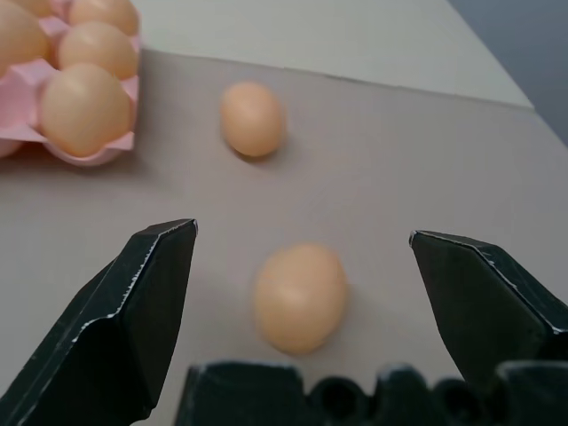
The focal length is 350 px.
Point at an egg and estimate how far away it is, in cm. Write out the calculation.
Pixel: (300, 290)
Edges: (300, 244), (300, 354)
Size in the image = 354 - 244 = 110 px
Real size ~ 4.9 cm
Distance from the camera = focal length * real size / size in the image = 350 * 4.9 / 110 = 15.6 cm
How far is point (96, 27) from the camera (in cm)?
21.8
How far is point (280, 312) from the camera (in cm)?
15.0
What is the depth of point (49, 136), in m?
0.172
